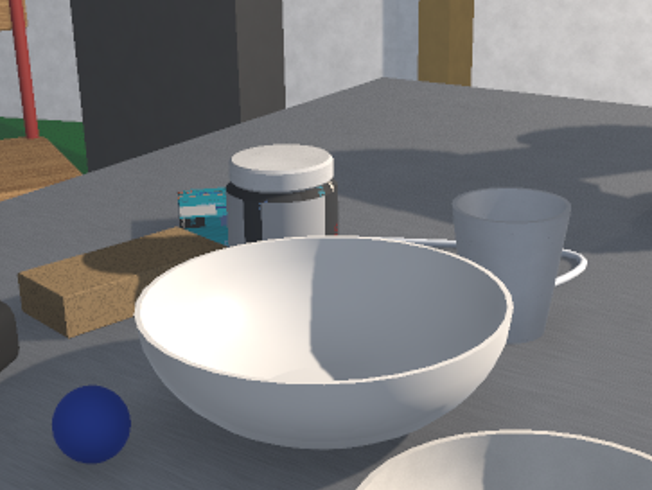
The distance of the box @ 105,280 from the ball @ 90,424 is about 19 cm.
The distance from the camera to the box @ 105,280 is 70 cm.
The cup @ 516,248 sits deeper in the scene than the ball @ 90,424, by 12 cm.
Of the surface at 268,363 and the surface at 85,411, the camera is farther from the surface at 268,363.
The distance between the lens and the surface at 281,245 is 66 cm.
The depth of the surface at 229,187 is 72 cm.
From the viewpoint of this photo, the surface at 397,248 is 65 cm away.
